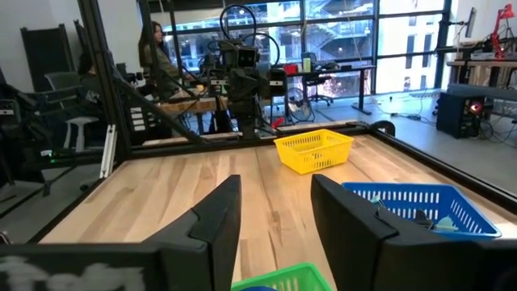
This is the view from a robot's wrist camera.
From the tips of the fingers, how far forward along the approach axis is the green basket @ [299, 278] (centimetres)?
around 9.0 centimetres
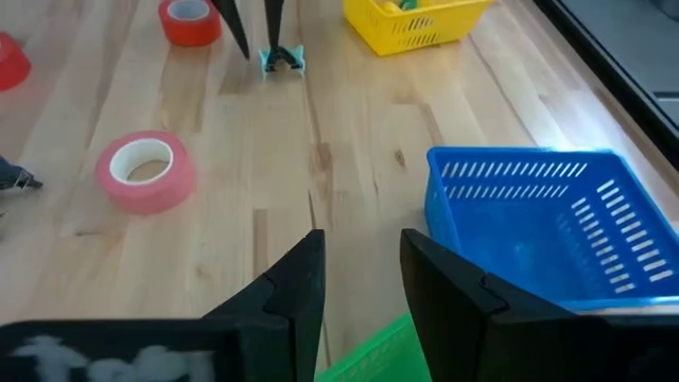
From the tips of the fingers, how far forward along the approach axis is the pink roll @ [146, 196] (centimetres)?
around 12.5 centimetres
